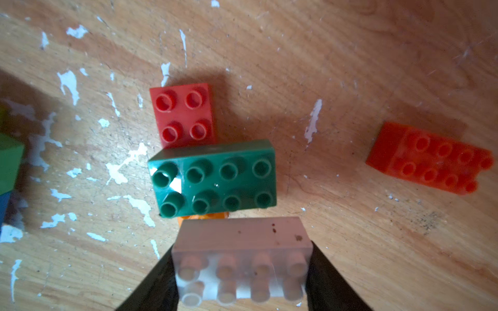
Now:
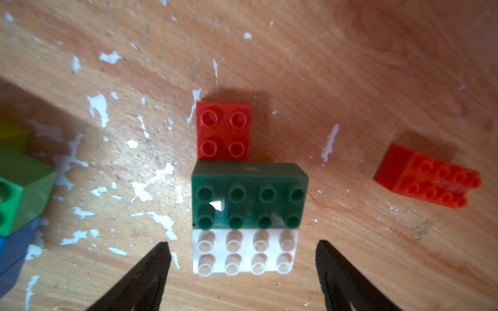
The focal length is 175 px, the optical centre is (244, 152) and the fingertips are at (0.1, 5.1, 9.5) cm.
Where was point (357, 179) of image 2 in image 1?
[347, 163]
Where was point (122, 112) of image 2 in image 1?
[92, 89]
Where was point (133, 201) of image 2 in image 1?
[108, 183]
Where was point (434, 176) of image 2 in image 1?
[433, 154]
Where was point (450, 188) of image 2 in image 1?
[454, 169]
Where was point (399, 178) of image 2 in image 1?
[392, 157]
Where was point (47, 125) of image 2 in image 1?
[20, 104]
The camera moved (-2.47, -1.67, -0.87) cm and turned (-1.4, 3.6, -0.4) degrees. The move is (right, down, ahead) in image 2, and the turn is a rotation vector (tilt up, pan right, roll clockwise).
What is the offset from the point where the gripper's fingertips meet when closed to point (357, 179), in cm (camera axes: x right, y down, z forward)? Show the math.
In image 1: (347, 163)
Lens distortion: small
With the camera's turn undone = (347, 163) rotated by (1.4, -3.6, 0.4) degrees = (333, 159)
Parallax in x = 333 − 357 = -24 px
Pixels from centre = 333 − 244 = 89 px
Depth = (focal length × move right − pixels from centre × move ahead) / parallax = (175 × (-2.47) − 89 × (-0.87)) / (-24) = (-432.25 − (-77.43)) / (-24) = -354.82 / (-24) = 14.8 cm
Right of the camera = (x − centre x) × depth / focal length = (357 − 244) × 14.8 / 175 = 9.6 cm
Down from the camera = (y − centre y) × depth / focal length = (179 − 152) × 14.8 / 175 = 2.3 cm
From the fingertips = (right, down, depth) − fingertips = (9.6, 2.3, 14.8) − (0.1, 5.1, 9.5) = (9.5, -2.8, 5.3) cm
Is that point where the fingertips would close? no
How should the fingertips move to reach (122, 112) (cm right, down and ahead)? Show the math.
In image 1: (92, 89)
Lens distortion: small
With the camera's turn undone = (92, 89) rotated by (1.4, -3.6, 0.4) degrees = (70, 79)
Parallax in x = 70 − 122 = -52 px
Pixels from centre = 70 − 244 = -174 px
Depth = (focal length × move right − pixels from centre × move ahead) / parallax = (175 × (-2.47) − (-174) × (-0.87)) / (-52) = (-432.25 − 151.38) / (-52) = -583.63 / (-52) = 11.2 cm
Right of the camera ≈ -7.8 cm
Down from the camera ≈ -2.4 cm
From the fingertips = (right, down, depth) − fingertips = (-7.8, -2.4, 11.2) − (0.1, 5.1, 9.5) = (-7.9, -7.5, 1.7) cm
Is that point where the fingertips would close? no
